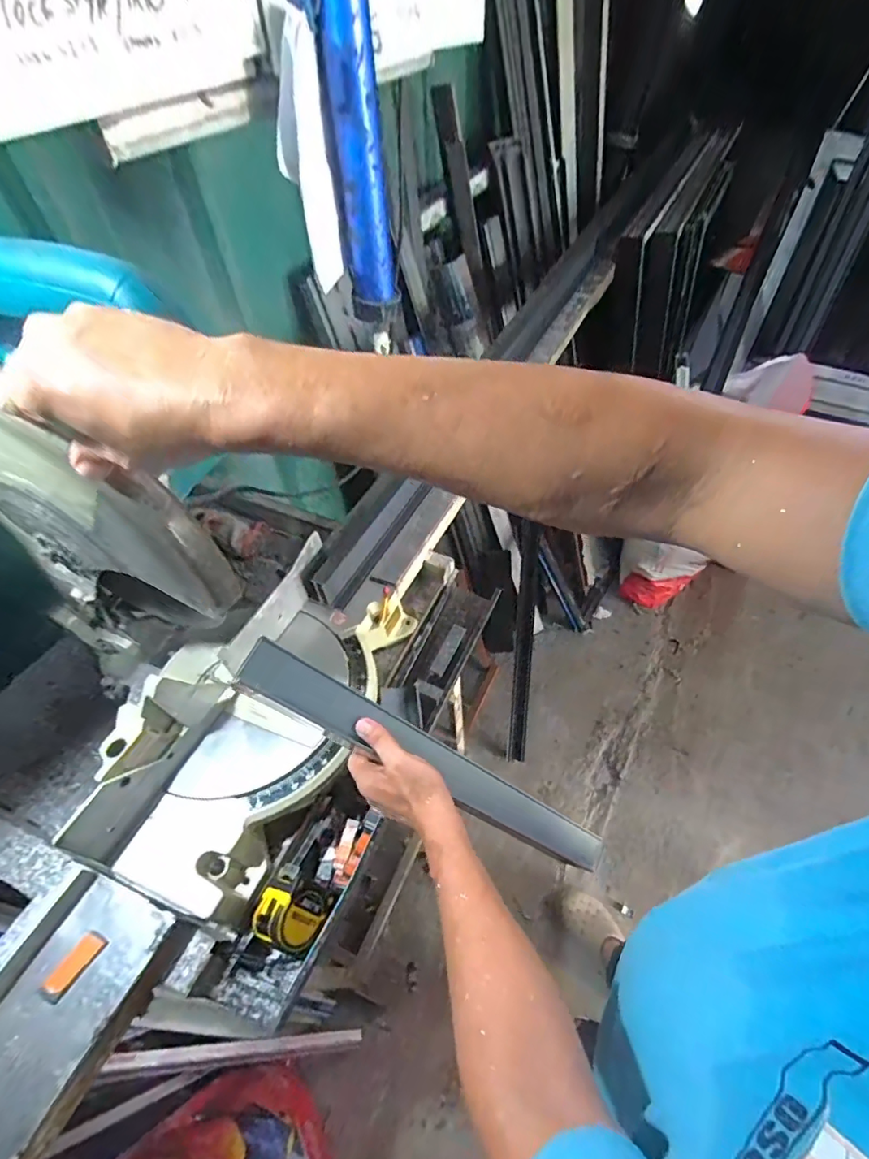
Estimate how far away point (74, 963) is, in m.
0.484
